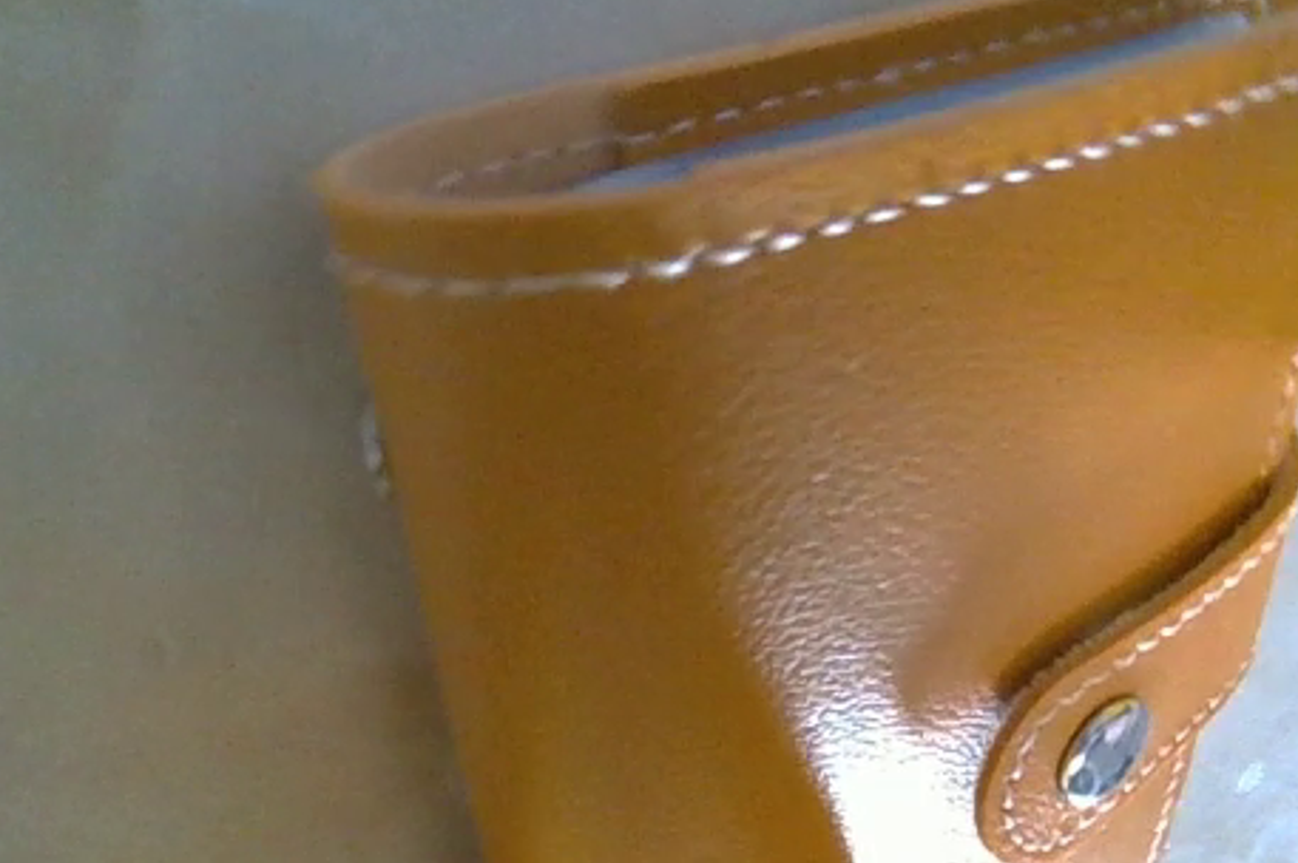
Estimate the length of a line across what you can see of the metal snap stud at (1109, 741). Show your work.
True size ≈ 1.0 cm
Edges: (1068, 798), (1139, 702)
Apparent size = √((1139 - 1068)² + (798 - 702)²) = 119 px
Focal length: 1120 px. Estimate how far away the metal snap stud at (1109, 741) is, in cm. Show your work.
Distance from the camera = focal length × true size / apparent size = 1120 × 1.0 / 119 = 9.4 cm
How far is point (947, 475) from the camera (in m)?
0.071
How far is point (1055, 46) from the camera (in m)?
0.073
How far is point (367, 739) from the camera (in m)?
0.081
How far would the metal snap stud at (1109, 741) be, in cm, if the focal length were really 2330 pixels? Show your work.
Distance from the camera = focal length × true size / apparent size = 2330 × 1.0 / 119 = 19.6 cm
